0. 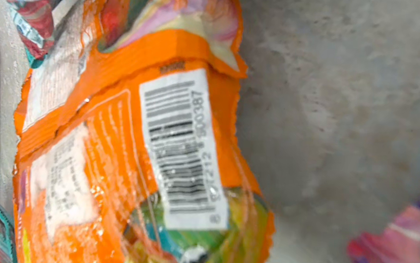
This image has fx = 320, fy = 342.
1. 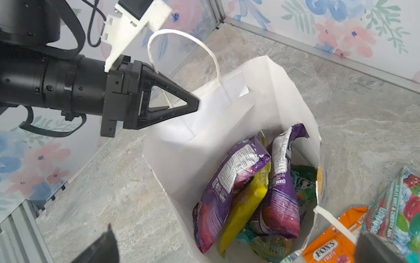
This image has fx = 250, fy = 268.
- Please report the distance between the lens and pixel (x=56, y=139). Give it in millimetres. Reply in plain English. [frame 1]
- Pixel (x=56, y=139) appears at a camera distance of 680 mm.
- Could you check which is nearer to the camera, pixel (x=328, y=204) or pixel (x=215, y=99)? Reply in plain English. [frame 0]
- Of pixel (x=328, y=204) and pixel (x=215, y=99), the shallower in depth is pixel (x=215, y=99).
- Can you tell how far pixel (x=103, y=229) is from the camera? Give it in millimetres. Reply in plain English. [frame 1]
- The camera sees pixel (x=103, y=229) at a depth of 582 mm.
